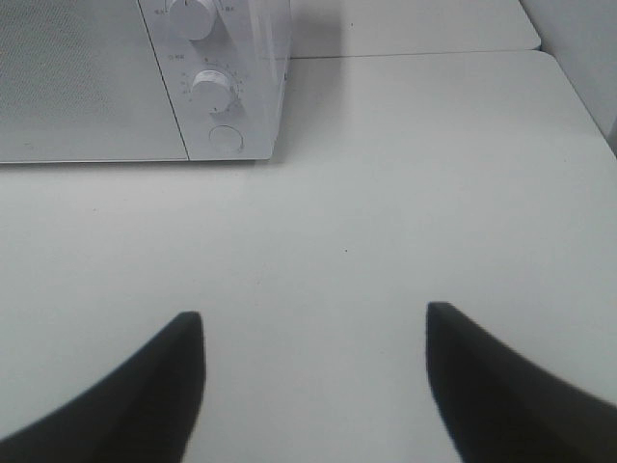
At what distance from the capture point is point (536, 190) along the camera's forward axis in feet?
1.650

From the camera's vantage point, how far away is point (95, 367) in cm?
39.0

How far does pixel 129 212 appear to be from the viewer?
50.8 cm

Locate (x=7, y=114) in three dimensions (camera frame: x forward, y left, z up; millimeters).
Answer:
(496, 306, 101)

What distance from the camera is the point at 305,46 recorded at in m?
0.728

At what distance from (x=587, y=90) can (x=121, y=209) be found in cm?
56.3

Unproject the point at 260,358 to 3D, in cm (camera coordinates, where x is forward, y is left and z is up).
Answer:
(38.9, 3.8, -11.6)

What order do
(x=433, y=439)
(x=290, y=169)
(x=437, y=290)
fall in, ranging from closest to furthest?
(x=433, y=439) < (x=437, y=290) < (x=290, y=169)

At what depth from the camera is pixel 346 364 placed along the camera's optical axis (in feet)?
1.255

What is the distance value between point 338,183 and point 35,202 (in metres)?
0.328

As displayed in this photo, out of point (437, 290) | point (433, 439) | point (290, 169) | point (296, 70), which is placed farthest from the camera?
point (296, 70)

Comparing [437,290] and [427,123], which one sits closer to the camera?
[437,290]

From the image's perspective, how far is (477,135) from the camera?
1.864 feet

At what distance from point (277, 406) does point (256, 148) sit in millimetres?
267

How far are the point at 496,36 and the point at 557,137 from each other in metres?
0.240

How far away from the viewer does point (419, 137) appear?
22.45 inches

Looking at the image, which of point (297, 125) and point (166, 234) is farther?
point (297, 125)

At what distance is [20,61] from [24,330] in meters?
0.243

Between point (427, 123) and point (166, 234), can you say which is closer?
point (166, 234)

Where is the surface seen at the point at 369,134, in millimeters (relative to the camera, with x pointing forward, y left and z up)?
(579, -73, 95)

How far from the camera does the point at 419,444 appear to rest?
340mm

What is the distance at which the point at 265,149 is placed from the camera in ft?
1.708

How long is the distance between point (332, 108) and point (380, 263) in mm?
253
